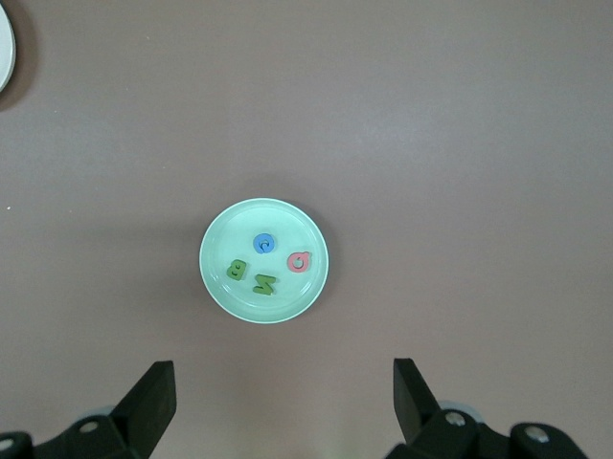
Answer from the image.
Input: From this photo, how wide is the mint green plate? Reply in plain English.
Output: From the image, the width of the mint green plate is estimated at 198 millimeters.
